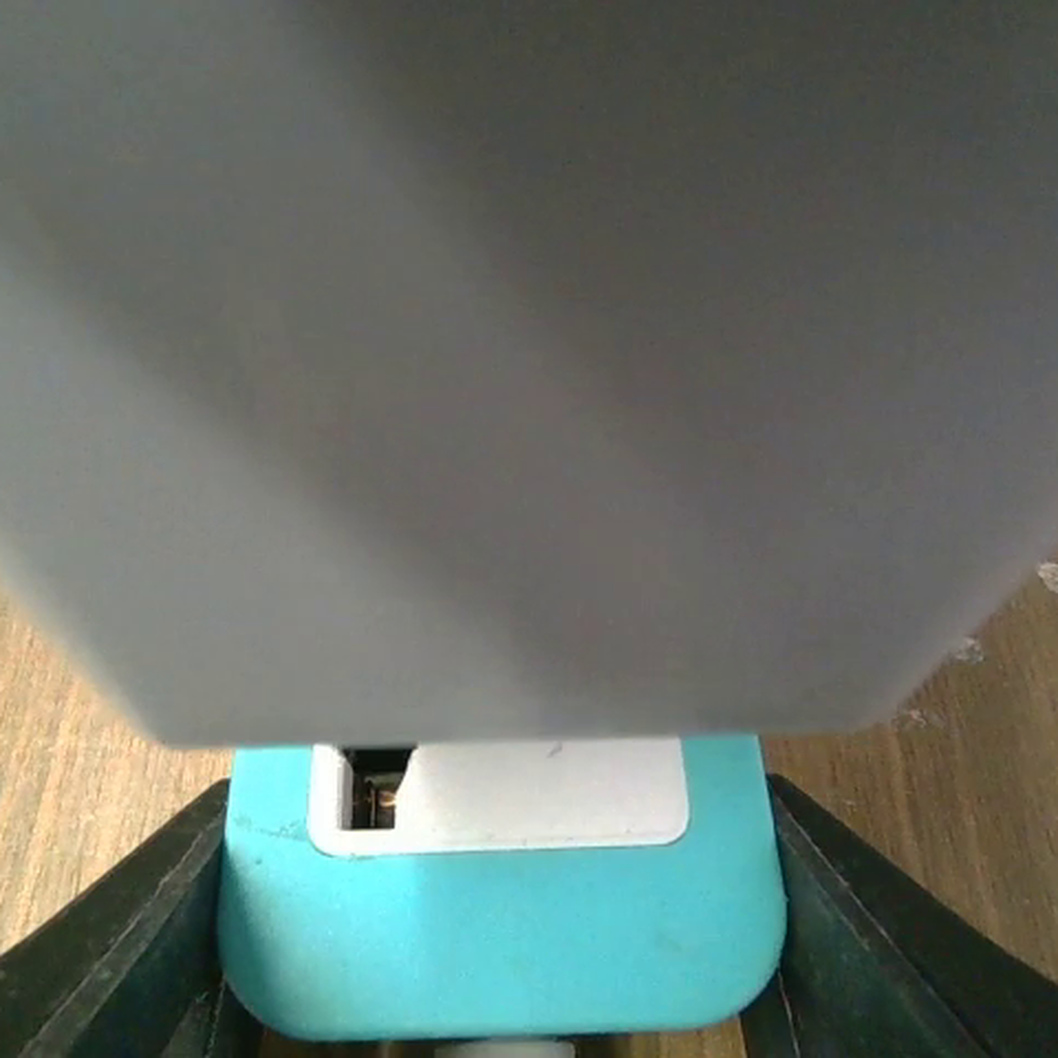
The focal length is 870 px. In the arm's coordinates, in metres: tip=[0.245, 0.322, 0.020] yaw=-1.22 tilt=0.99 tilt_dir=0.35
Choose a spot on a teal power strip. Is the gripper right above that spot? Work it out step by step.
Teal power strip: at (563, 942)
Spot straight below the gripper: (499, 828)
Gap right in the picture: about 0.005 m
Gap up in the picture: about -0.013 m
Picture right, in the arm's axes = (cos(yaw), sin(yaw)) = (cos(-1.22), sin(-1.22)) = (0.344, -0.939)
Picture up, in the arm's axes = (-sin(yaw), cos(yaw)) = (0.939, 0.344)
Move = gap right * picture right + gap up * picture up = 0.005 * (0.344, -0.939) + (-0.013) * (0.939, 0.344) = (-0.010, -0.009) m
New position = tip + move = (0.245, 0.322) + (-0.010, -0.009) = (0.235, 0.313) m
Length of the move = sqrt((-0.010)^2 + (-0.009)^2) = 0.013 m
Lined up (within 0.02 m)? 0.013 < 0.02, so yes
